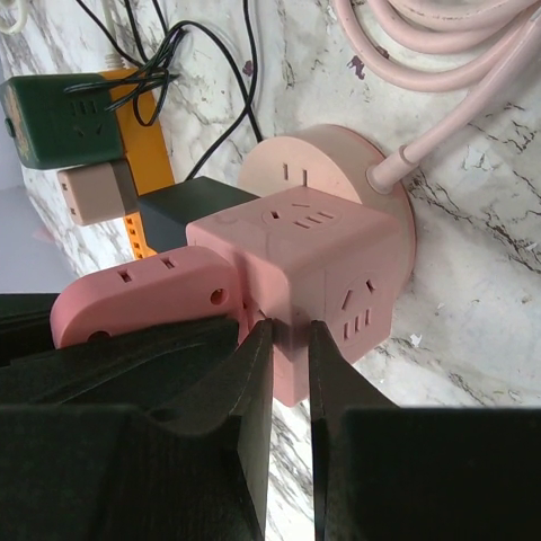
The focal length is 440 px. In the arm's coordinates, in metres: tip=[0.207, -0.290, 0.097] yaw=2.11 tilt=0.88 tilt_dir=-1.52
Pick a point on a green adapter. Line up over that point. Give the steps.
Green adapter: at (62, 118)
Where the gripper would land: (347, 303)
Offset right in the image ≈ -0.234 m
Offset up in the image ≈ 0.041 m
Image right, in the arm's axes = (cos(yaw), sin(yaw)) = (cos(2.11), sin(2.11)) = (-0.513, 0.858)
Image up, in the arm's axes = (-sin(yaw), cos(yaw)) = (-0.858, -0.513)
Move = offset right · image right + offset up · image up = -0.234 · (-0.513, 0.858) + 0.041 · (-0.858, -0.513) = (0.085, -0.222) m
New position = tip + move = (0.207, -0.290) + (0.085, -0.222) = (0.292, -0.512) m
Length of the move = √(0.085² + (-0.222)²) = 0.238 m
Lined up before the move (within 0.02 m)? 0.238 ≥ 0.02, so no
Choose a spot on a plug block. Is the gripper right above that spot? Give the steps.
Plug block: at (147, 295)
Where the gripper would land: (347, 303)
Offset right in the image ≈ -0.017 m
Offset up in the image ≈ 0.023 m
Image right, in the arm's axes = (cos(yaw), sin(yaw)) = (cos(2.11), sin(2.11)) = (-0.513, 0.858)
Image up, in the arm's axes = (-sin(yaw), cos(yaw)) = (-0.858, -0.513)
Move = offset right · image right + offset up · image up = -0.017 · (-0.513, 0.858) + 0.023 · (-0.858, -0.513) = (-0.011, -0.026) m
New position = tip + move = (0.207, -0.290) + (-0.011, -0.026) = (0.196, -0.316) m
Length of the move = √((-0.011)² + (-0.026)²) = 0.028 m
Lined up (within 0.02 m)? 0.028 ≥ 0.02, so no
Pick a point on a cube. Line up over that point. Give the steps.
Cube: at (310, 254)
Where the gripper would land: (347, 303)
Offset right in the image ≈ -0.002 m
Offset up in the image ≈ 0.024 m
Image right, in the arm's axes = (cos(yaw), sin(yaw)) = (cos(2.11), sin(2.11)) = (-0.513, 0.858)
Image up, in the arm's axes = (-sin(yaw), cos(yaw)) = (-0.858, -0.513)
Move = offset right · image right + offset up · image up = -0.002 · (-0.513, 0.858) + 0.024 · (-0.858, -0.513) = (-0.020, -0.014) m
New position = tip + move = (0.207, -0.290) + (-0.020, -0.014) = (0.187, -0.304) m
Length of the move = √((-0.020)² + (-0.014)²) = 0.024 m
Lined up before the move (within 0.02 m)? 0.024 ≥ 0.02, so no
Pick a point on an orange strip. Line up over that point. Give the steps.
Orange strip: at (141, 147)
Where the gripper would land: (347, 303)
Offset right in the image ≈ -0.237 m
Offset up in the image ≈ 0.015 m
Image right, in the arm's axes = (cos(yaw), sin(yaw)) = (cos(2.11), sin(2.11)) = (-0.513, 0.858)
Image up, in the arm's axes = (-sin(yaw), cos(yaw)) = (-0.858, -0.513)
Move = offset right · image right + offset up · image up = -0.237 · (-0.513, 0.858) + 0.015 · (-0.858, -0.513) = (0.109, -0.211) m
New position = tip + move = (0.207, -0.290) + (0.109, -0.211) = (0.316, -0.501) m
Length of the move = √(0.109² + (-0.211)²) = 0.237 m
Lined up before the move (within 0.02 m)? 0.237 ≥ 0.02, so no
